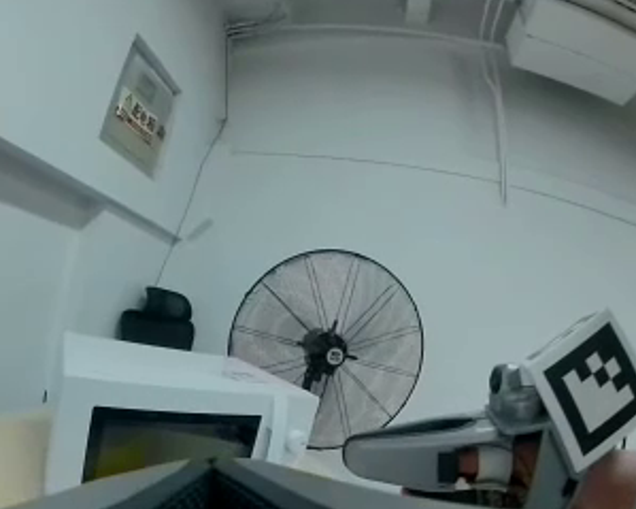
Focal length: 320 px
> In this picture, how far from the camera is the point at (x=494, y=386), in centimeters? Tell me briefly.
About 21.6 centimeters.
> Range to the point at (x=56, y=130), in centimeters? Tell me briefly.
Around 83.0 centimeters.
> If I'm looking through this camera, how far away is the point at (x=86, y=122), in centimeters? Answer in a sentence.
The camera is 96.4 centimeters from the point at (x=86, y=122).
> Has the point at (x=292, y=341) got more than 200 centimeters of space between it and the camera? Reply YES or NO.
NO.
> Which is closest to the camera between the point at (x=454, y=235) and the point at (x=84, y=218)? Answer in a sentence.
The point at (x=84, y=218) sits closer.
> What's the z-distance of the point at (x=458, y=77) from the camera, in centimeters? Answer in a sentence.
Its depth is about 206.2 centimeters.
